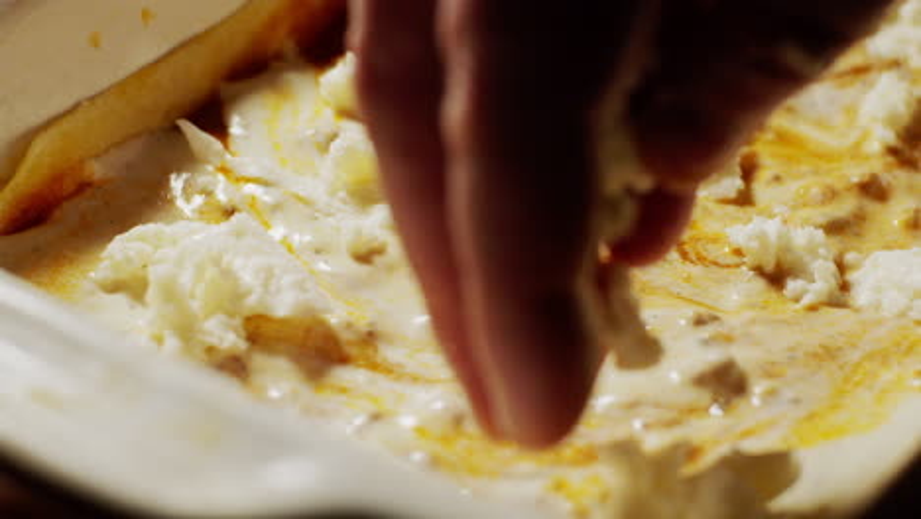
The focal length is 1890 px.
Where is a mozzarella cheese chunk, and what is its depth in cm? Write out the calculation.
Location: (207, 282)
Edges: (97, 270), (327, 301)
Size in pixels = √((327 − 97)² + (301 − 270)²) = 232 px
Physical size ≈ 2.9 cm
Depth = focal length × physical size ÷ size in pixels = 1890 × 2.9 ÷ 232 = 23.6 cm
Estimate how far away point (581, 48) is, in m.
0.177
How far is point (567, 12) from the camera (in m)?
0.177
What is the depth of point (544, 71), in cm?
17.7
